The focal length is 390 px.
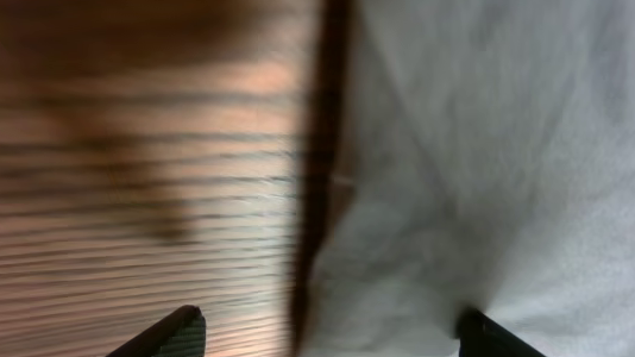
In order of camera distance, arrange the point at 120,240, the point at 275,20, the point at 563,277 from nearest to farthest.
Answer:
1. the point at 275,20
2. the point at 120,240
3. the point at 563,277

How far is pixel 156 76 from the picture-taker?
0.084 meters

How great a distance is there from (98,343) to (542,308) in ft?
0.532

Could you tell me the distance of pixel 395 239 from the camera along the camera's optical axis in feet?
0.389

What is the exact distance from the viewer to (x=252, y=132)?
0.095 metres

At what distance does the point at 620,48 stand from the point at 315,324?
124 mm

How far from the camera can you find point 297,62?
88 millimetres

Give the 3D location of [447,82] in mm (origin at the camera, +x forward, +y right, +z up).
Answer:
(95, 32, 24)

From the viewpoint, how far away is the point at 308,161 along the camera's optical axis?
10.2cm

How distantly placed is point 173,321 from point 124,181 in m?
0.037

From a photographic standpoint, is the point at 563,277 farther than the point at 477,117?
Yes

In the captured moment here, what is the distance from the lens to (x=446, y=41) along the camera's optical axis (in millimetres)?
90

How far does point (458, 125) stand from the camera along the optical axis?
10.1cm

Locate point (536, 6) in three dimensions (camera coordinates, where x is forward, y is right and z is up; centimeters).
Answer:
(8.7, 5.1, 4.0)

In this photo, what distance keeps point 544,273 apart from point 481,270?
2.7 centimetres

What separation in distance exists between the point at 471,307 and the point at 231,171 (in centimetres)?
10.3

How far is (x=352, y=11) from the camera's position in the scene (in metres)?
0.084

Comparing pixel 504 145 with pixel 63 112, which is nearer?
pixel 63 112

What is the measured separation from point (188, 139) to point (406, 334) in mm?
107

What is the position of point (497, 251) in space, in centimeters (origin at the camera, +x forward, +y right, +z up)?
(12.7, 6.1, -2.5)

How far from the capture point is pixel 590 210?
0.124 m

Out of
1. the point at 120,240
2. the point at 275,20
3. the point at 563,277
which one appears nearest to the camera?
the point at 275,20
